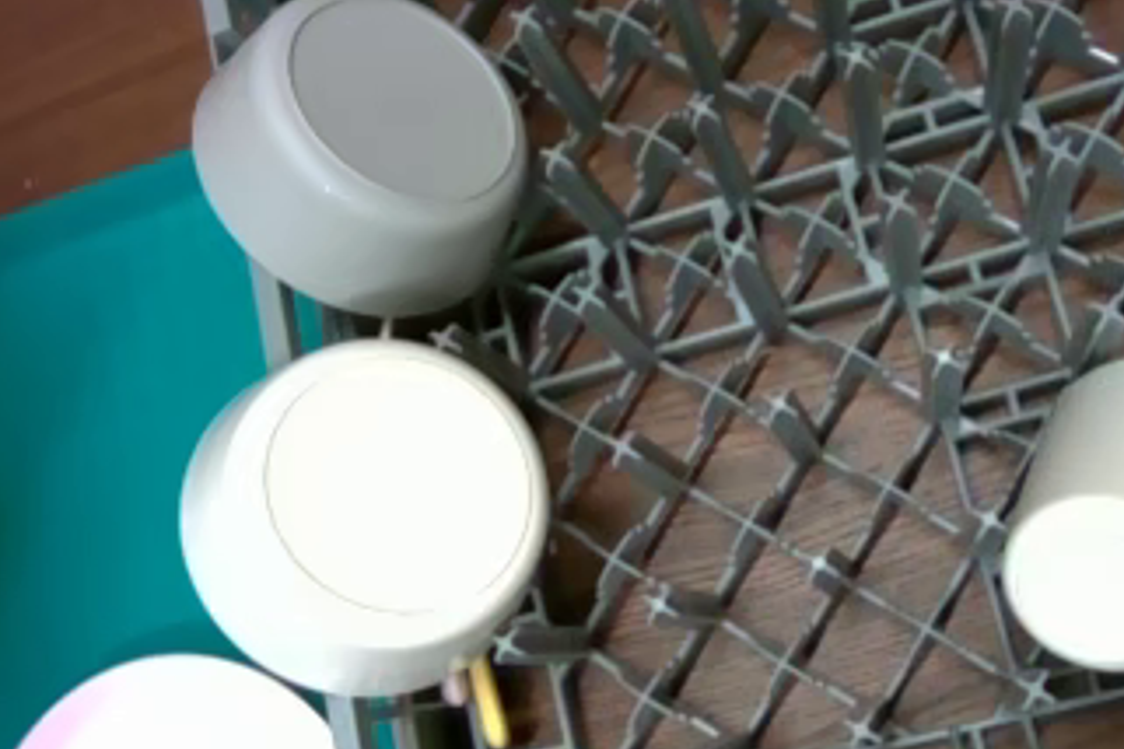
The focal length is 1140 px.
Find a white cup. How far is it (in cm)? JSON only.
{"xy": [358, 141], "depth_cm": 37.1}
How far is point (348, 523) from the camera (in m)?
0.34
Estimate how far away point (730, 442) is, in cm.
44.9
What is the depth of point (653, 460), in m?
0.41
